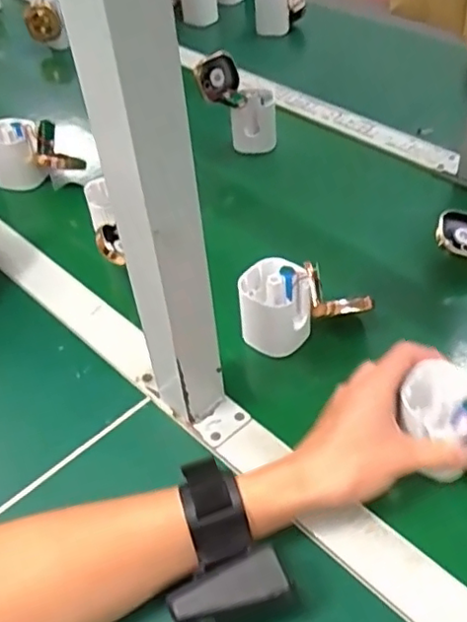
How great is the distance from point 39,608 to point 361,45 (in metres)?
1.06

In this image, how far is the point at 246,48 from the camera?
1119 millimetres

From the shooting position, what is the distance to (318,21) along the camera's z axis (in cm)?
109.3

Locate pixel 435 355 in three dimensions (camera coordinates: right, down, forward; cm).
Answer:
(14.7, 3.2, 43.8)

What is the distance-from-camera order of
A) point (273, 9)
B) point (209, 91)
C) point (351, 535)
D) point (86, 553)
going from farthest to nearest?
1. point (273, 9)
2. point (209, 91)
3. point (351, 535)
4. point (86, 553)

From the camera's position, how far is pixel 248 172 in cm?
80.2

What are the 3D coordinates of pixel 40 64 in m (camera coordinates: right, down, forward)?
(-0.331, -0.427, 1.101)

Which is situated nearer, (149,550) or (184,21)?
(149,550)

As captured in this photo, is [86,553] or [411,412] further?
[411,412]

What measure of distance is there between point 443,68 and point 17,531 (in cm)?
104.7

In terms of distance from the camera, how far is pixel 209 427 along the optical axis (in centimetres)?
48.2

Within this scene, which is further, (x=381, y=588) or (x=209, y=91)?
(x=209, y=91)

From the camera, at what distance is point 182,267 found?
383mm

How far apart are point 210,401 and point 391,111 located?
34.45 inches

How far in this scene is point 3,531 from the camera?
36.3 centimetres

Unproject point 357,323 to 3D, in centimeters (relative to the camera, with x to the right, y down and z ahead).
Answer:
(11.7, 1.2, 57.0)

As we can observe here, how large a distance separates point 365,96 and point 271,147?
1.511ft

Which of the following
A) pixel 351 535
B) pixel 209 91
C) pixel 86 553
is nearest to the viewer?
pixel 86 553

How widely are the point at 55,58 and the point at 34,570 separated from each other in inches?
37.75

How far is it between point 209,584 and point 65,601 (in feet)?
0.26

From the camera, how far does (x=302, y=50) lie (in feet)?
3.68

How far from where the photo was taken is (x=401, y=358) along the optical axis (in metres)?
0.43

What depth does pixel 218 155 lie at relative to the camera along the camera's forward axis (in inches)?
31.93
